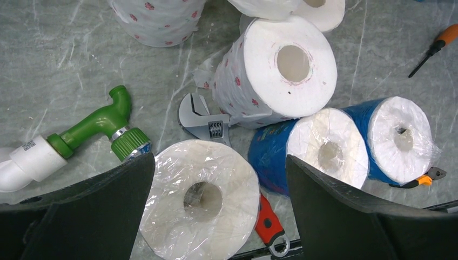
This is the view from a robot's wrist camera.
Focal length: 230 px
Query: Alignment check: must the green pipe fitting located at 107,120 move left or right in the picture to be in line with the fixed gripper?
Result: Right
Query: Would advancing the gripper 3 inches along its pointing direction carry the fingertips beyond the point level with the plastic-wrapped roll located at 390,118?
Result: No
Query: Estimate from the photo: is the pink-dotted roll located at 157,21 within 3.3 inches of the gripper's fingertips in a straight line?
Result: No
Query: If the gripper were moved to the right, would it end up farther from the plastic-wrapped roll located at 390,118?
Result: No
